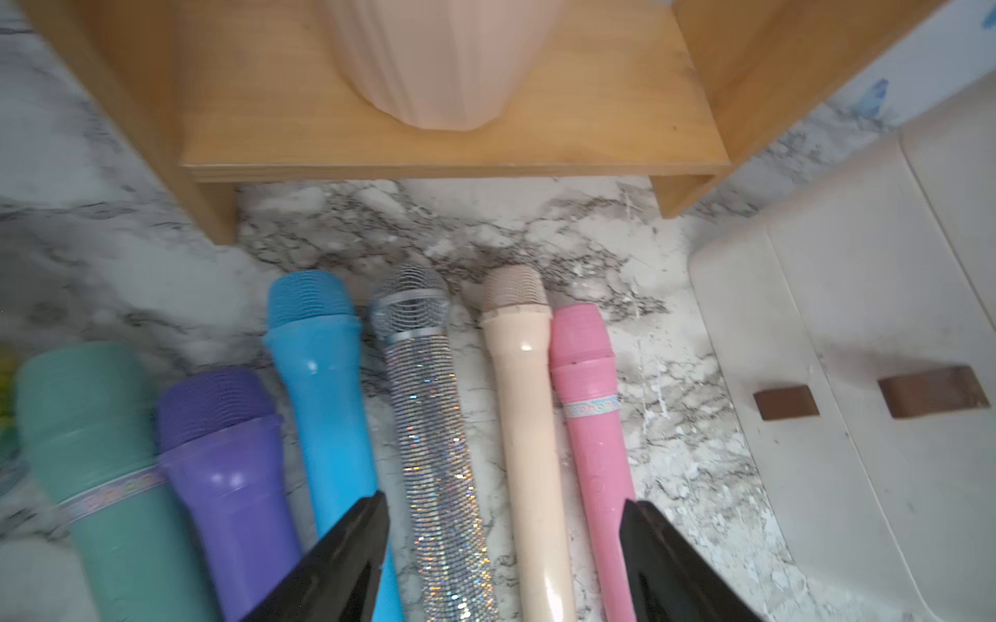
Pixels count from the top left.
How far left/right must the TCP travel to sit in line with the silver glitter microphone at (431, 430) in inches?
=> Left: 1.6in
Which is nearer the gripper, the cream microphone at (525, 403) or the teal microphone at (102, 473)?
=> The cream microphone
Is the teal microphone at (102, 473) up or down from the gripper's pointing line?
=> Down
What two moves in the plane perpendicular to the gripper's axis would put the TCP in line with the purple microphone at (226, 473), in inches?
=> Left: 4.9in / down: 1.7in
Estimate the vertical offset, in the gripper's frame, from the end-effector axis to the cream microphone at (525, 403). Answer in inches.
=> Down: 2.2in
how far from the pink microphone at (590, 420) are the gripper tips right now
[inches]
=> 5.7in
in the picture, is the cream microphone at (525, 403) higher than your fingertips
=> Yes
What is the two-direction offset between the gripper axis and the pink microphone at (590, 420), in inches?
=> Right: 2.2in / down: 2.8in
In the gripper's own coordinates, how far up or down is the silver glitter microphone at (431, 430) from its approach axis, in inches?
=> Down: 2.1in
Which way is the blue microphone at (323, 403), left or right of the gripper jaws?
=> Left
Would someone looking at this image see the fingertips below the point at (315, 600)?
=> No
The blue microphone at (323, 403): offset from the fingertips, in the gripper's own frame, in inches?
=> Left: 3.8in / down: 1.4in / forward: 3.3in
